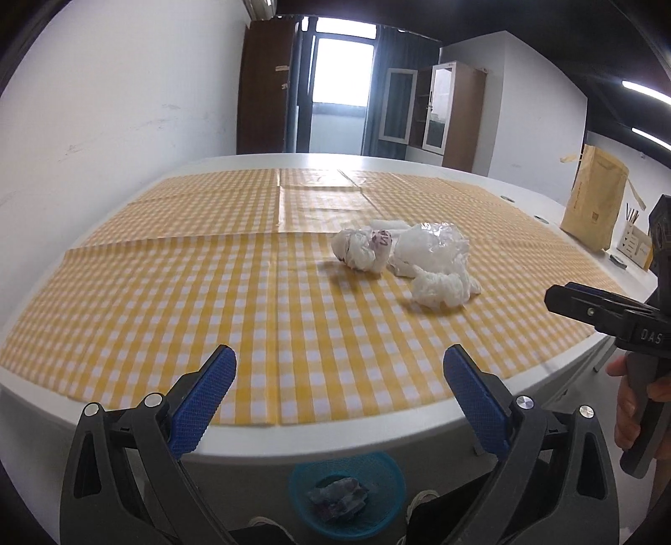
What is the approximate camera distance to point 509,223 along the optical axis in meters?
0.551

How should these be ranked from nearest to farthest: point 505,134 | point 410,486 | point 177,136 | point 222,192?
point 222,192, point 410,486, point 177,136, point 505,134

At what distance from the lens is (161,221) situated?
380 millimetres

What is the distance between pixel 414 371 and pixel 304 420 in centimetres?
9.2

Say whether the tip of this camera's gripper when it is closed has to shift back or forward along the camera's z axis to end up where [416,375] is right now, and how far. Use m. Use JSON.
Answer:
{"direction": "forward", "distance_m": 0.052}

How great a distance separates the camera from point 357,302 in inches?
9.86

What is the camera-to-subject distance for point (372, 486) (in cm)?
52.7

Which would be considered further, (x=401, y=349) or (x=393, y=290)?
(x=393, y=290)

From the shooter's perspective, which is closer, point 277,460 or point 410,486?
point 277,460

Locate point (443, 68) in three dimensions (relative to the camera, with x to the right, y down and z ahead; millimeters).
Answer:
(1106, -2230, 1889)

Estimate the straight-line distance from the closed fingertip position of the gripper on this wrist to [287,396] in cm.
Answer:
6.4

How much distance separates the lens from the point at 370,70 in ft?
8.327

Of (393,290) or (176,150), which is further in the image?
(176,150)

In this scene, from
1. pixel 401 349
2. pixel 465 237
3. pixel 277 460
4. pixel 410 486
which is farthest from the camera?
pixel 410 486

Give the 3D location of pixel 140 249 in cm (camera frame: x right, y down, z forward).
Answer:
(-29.0, -4.2, 29.3)

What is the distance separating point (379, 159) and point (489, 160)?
5.647 ft

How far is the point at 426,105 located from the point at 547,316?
3.096 meters

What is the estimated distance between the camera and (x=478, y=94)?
1847 millimetres

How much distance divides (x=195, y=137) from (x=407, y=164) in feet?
3.590

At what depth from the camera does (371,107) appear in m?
2.791

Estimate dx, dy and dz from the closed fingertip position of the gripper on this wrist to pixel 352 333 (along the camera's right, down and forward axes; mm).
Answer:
(12, 13, 85)

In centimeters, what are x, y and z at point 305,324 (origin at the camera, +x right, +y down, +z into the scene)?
(-2.9, 4.0, 22.0)

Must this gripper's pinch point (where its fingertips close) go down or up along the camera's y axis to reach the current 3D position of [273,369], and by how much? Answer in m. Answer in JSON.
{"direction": "down", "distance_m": 0.032}

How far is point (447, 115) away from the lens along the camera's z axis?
79.79 inches

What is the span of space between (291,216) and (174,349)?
0.992ft

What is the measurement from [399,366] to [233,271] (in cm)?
19.9

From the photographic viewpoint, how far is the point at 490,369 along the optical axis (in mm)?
187
